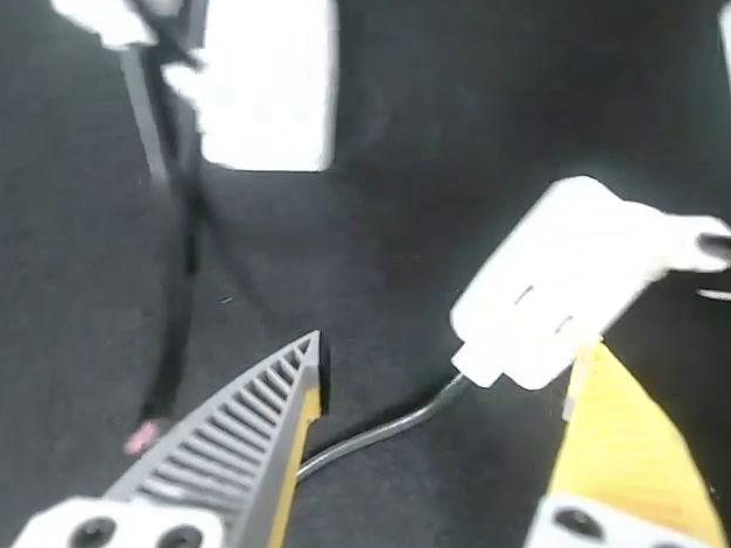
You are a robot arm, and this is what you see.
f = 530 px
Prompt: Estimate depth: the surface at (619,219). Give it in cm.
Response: The depth is 12.5 centimetres.

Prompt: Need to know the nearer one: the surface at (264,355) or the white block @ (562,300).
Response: It looks like the white block @ (562,300) is nearer.

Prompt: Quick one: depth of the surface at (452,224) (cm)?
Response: Close to 14.9 centimetres.

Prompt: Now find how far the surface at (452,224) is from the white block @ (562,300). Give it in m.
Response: 0.036 metres

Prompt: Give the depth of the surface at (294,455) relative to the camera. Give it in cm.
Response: Roughly 10.1 centimetres from the viewpoint.

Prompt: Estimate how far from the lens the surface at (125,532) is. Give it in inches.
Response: About 2.7 inches from the camera.

